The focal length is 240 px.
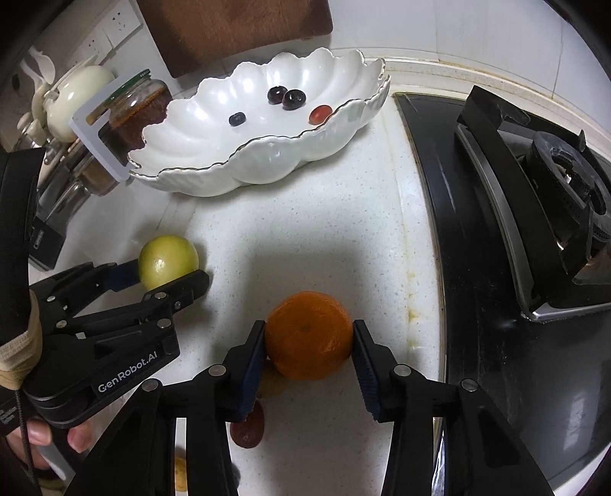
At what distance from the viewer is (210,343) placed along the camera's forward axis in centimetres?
14.3

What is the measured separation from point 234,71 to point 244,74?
0.059ft

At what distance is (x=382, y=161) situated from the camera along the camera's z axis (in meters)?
0.187

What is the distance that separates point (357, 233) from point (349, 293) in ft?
0.143

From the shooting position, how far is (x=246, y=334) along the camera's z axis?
5.55 inches

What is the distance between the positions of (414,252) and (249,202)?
5.44 inches

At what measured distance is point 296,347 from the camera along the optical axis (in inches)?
3.86

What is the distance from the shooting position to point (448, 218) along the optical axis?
0.477 ft

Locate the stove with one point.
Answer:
[535,229]

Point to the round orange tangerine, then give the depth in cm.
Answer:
(308, 335), 9.9 cm

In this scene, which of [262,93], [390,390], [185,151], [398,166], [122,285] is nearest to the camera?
[390,390]

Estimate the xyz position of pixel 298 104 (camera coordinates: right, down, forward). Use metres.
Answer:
(-0.013, -0.191, 0.240)

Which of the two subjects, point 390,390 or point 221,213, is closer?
point 390,390

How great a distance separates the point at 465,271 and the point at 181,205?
260mm

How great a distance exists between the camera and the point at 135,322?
0.092 metres

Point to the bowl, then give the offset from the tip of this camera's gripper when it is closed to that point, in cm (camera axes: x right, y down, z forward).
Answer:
[267,168], offset (-2.8, -9.9, 1.7)

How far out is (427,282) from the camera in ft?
0.433

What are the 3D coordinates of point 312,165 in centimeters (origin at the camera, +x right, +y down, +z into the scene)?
(0.4, -8.8, 20.0)

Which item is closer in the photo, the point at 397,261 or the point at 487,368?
the point at 487,368

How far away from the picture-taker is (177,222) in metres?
0.207
